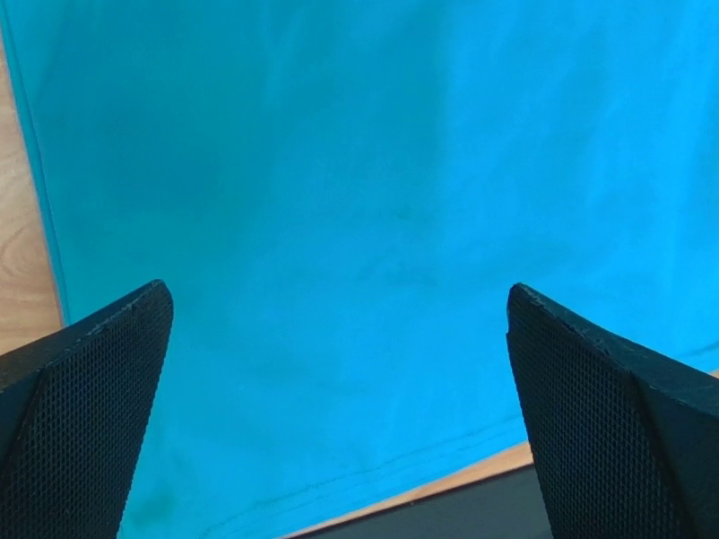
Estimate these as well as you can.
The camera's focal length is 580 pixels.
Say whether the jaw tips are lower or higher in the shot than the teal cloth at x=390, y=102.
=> Lower.
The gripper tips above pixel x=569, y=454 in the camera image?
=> Yes.
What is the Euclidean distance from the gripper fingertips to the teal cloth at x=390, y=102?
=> 4.8 inches.
